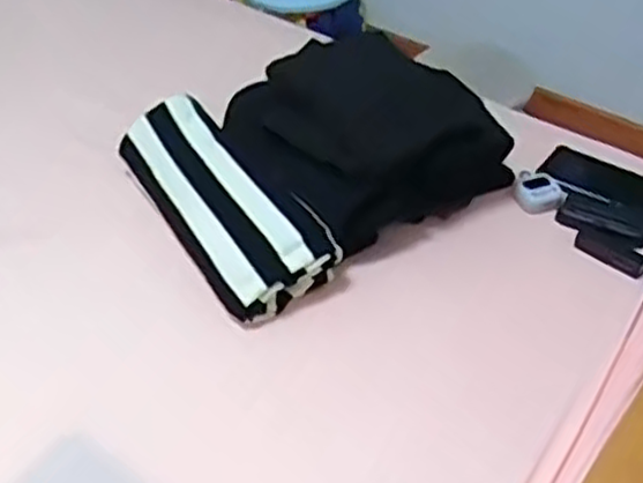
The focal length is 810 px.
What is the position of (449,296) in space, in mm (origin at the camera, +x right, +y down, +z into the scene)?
(150, 64, 948)

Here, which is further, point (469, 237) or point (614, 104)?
point (614, 104)

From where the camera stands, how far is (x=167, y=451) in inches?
31.22

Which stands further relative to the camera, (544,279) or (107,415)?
(544,279)

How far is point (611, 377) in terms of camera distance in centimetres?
89.0

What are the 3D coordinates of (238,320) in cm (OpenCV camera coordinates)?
(-8.9, 8.5, 87.7)

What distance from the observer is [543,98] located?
1861 millimetres

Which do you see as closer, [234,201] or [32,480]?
[32,480]

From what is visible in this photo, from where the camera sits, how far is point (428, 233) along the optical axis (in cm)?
97.9

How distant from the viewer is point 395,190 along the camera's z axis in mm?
977

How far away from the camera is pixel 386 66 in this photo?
1049 millimetres

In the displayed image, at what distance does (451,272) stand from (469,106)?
0.708 feet

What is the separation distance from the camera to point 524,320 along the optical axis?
3.075 feet

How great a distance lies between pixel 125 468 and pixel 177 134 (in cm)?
42.3

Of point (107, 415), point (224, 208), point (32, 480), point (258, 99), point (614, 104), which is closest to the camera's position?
point (32, 480)

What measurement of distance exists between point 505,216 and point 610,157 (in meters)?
0.201

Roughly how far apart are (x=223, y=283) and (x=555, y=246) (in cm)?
40.5

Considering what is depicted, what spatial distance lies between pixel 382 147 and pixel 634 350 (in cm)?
36.8

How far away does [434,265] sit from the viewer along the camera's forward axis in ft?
3.158

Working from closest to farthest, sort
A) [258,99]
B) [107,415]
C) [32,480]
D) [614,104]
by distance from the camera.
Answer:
[32,480] < [107,415] < [258,99] < [614,104]

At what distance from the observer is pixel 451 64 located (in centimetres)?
227.7

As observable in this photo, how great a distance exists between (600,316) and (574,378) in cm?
7.9

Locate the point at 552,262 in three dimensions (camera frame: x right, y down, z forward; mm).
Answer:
(276, 26, 964)
